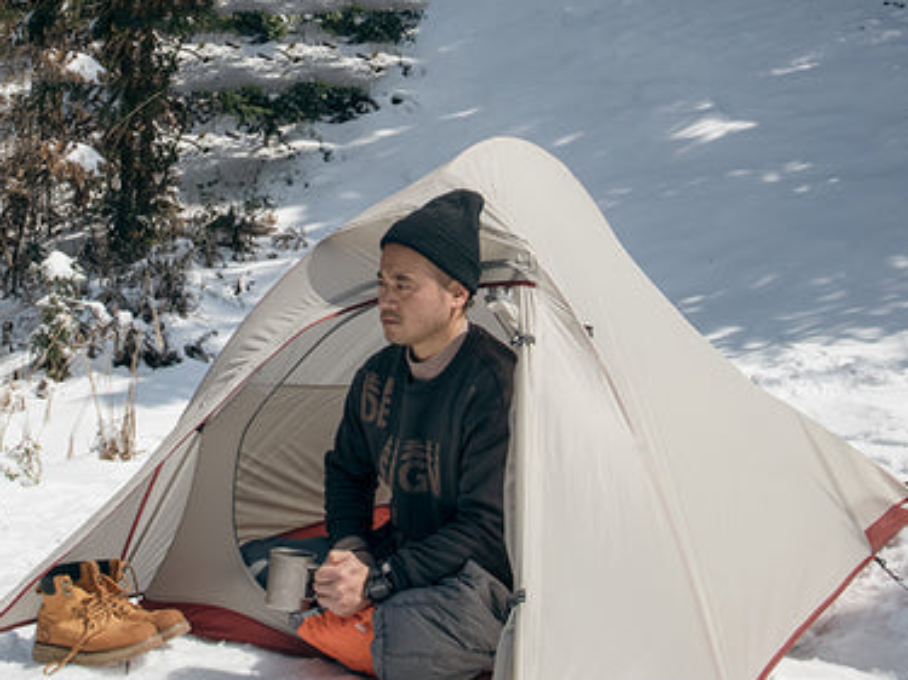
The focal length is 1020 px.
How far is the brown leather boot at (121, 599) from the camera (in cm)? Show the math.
Opposite edges: (81, 562), (186, 632)
Real size ≈ 40.3 cm
Size in pixels = √((186 − 81)² + (632 − 562)²) = 126 px
Depth = focal length × real size / size in pixels = 1020 × 40.3 / 126 = 326.2 cm
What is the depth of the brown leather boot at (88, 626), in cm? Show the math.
Opposite edges: (34, 635), (160, 636)
Real size ≈ 38.3 cm
Size in pixels = √((160 − 34)² + (636 − 635)²) = 126 px
Depth = focal length × real size / size in pixels = 1020 × 38.3 / 126 = 310.0 cm
